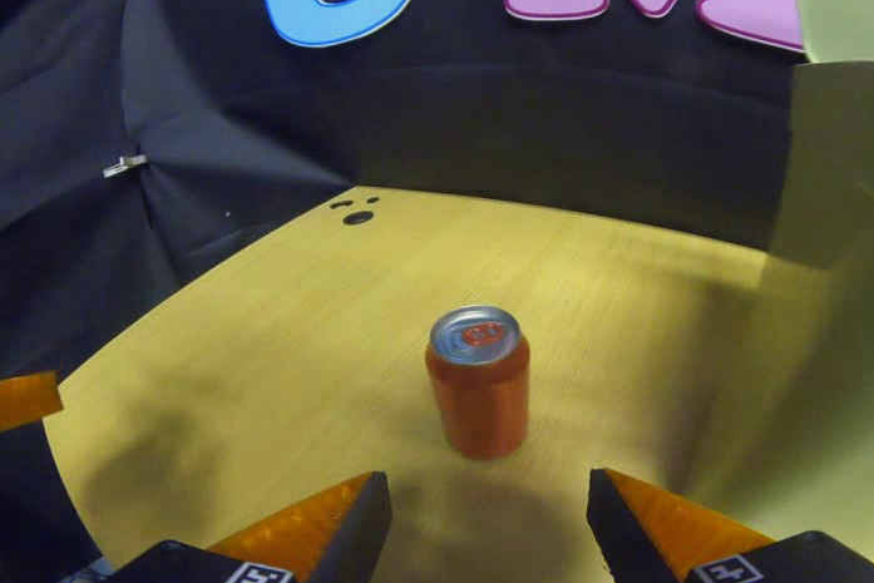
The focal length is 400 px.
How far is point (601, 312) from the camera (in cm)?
39.8
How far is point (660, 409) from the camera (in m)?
0.293
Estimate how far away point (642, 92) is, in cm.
36.8
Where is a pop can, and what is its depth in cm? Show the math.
Pixel: (478, 351)
Opposite edges: (431, 382), (527, 382)
Size in pixels = 527 - 431 = 96 px
True size ≈ 5.5 cm
Depth = focal length × true size / size in pixels = 400 × 5.5 / 96 = 22.9 cm
